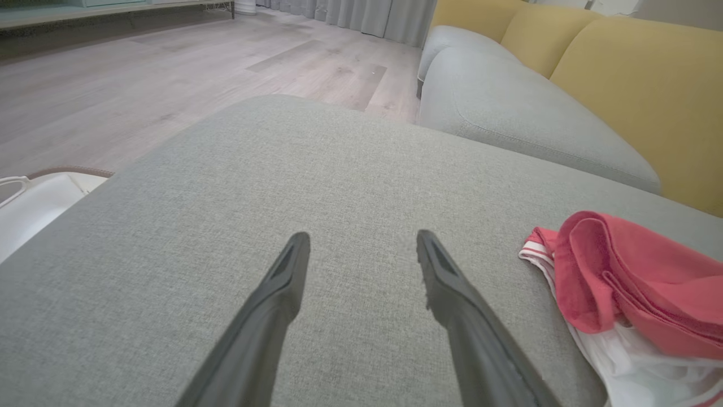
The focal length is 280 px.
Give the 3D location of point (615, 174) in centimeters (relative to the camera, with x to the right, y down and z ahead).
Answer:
(59.5, -9.6, 62.1)

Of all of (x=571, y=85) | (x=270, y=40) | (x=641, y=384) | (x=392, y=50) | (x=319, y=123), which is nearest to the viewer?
(x=641, y=384)

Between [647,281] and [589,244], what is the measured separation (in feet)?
0.13

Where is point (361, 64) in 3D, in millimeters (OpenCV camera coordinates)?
(0, -1177, 2134)

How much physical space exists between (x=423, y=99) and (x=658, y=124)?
2.577 ft

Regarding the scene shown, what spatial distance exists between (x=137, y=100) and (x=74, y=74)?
39.5cm

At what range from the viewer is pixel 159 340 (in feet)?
0.50

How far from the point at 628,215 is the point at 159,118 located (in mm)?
1316

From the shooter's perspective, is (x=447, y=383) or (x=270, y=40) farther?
(x=270, y=40)

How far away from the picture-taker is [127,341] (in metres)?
0.15

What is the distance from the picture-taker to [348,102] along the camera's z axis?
1.50 meters

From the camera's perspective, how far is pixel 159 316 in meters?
0.16

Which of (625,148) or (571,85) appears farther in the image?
(571,85)

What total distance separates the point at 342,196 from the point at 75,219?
216mm

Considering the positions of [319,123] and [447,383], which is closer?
[447,383]

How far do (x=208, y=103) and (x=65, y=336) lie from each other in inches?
49.06

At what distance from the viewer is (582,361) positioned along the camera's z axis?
0.18m

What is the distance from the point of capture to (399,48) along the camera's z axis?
302.7 centimetres

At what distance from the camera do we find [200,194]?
237mm

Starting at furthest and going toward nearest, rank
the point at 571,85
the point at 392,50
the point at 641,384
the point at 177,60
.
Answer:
1. the point at 392,50
2. the point at 177,60
3. the point at 571,85
4. the point at 641,384

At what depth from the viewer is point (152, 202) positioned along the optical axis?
22.4cm

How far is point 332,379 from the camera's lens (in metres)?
0.15

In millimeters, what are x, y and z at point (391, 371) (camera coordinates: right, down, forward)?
(18, 92, 162)
